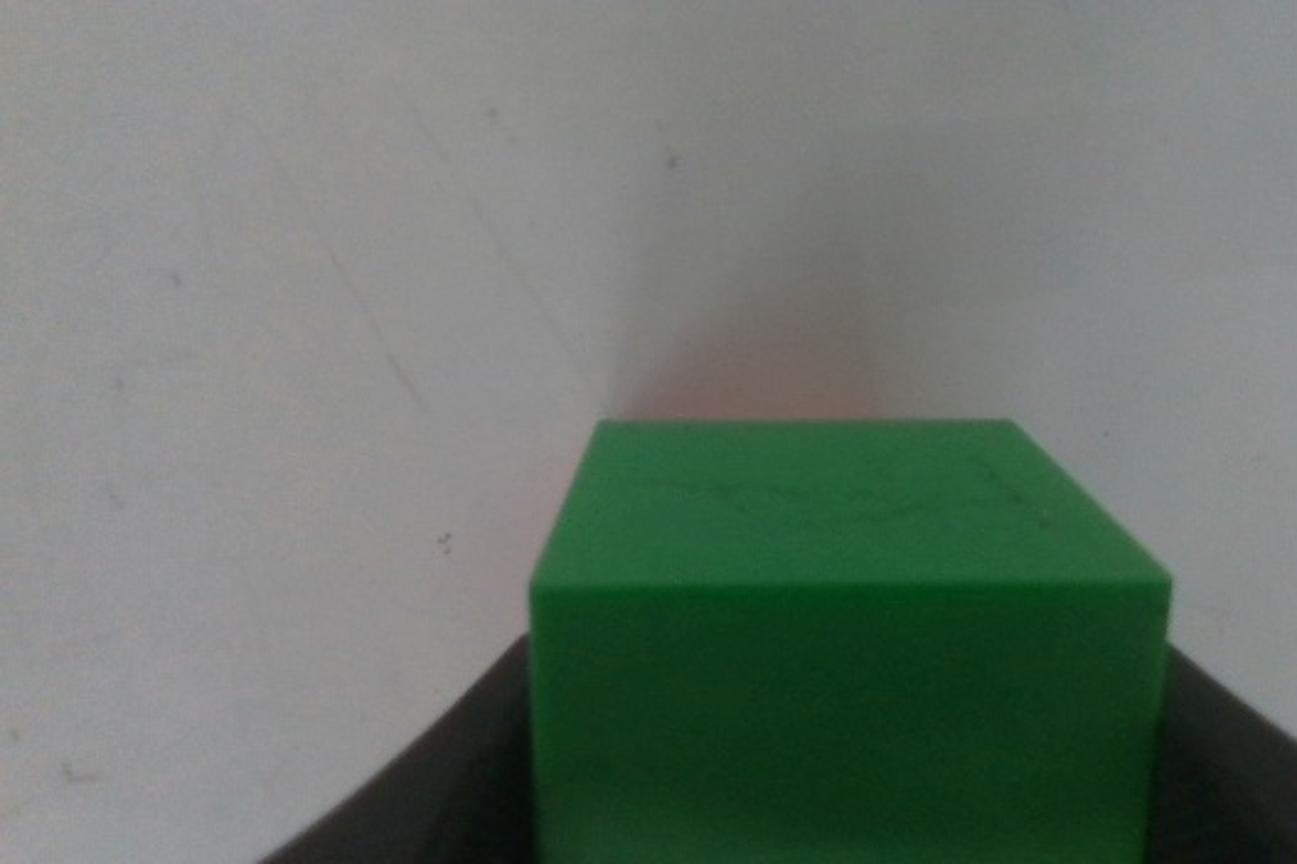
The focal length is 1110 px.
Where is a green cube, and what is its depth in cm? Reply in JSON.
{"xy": [847, 621], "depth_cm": 10.1}
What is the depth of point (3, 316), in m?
0.178
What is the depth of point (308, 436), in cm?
18.5
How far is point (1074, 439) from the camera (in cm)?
19.8
